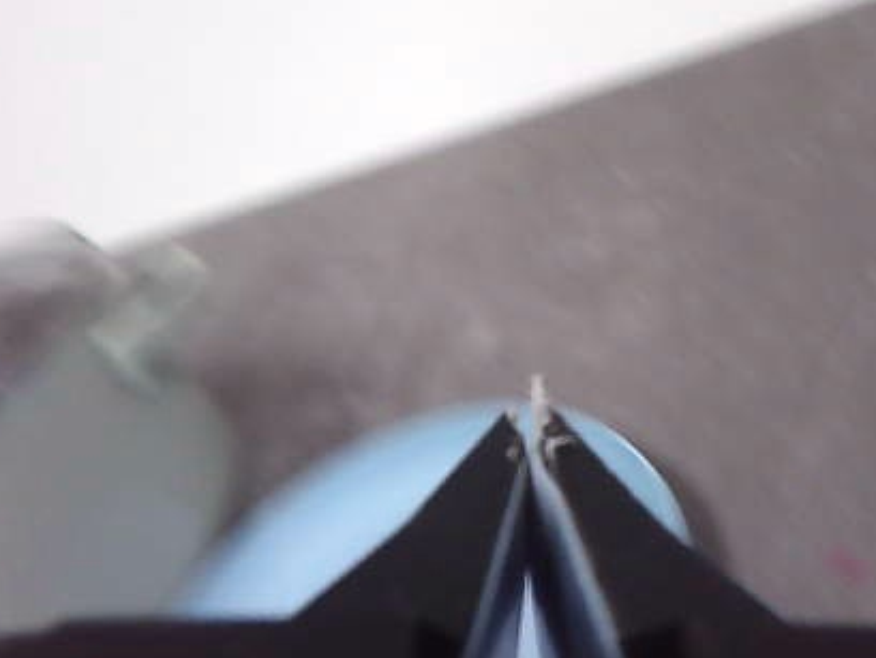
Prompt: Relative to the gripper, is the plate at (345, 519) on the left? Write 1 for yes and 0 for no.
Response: 1

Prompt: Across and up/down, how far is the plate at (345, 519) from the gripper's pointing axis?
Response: left by 7.7cm, then down by 18.0cm

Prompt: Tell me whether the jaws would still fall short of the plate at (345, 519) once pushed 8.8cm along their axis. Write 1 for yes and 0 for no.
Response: 1

